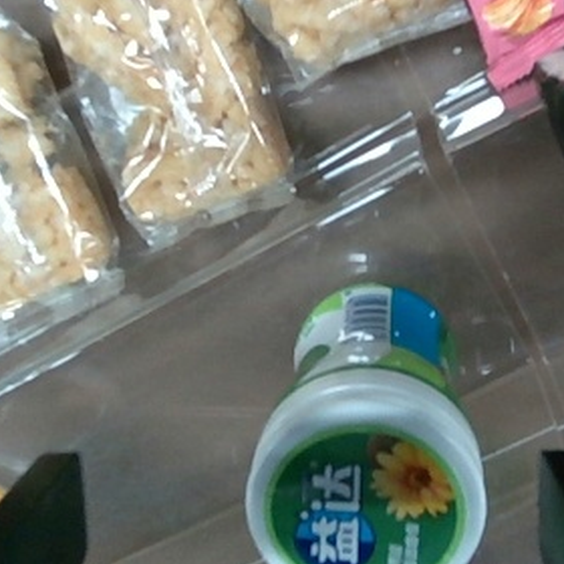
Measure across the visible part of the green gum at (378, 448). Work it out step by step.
Actual size ≈ 5.1 cm
Endpoints: (256, 448), (478, 448)
Apparent size = 478 − 256 = 222 px
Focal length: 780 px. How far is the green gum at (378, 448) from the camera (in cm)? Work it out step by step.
Depth = focal length × actual size / apparent size = 780 × 5.1 / 222 = 17.9 cm
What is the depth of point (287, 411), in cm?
18.2
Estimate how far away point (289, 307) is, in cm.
34.6
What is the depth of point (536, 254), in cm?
33.3
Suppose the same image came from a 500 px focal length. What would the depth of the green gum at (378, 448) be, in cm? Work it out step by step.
Depth = focal length × actual size / apparent size = 500 × 5.1 / 222 = 11.5 cm
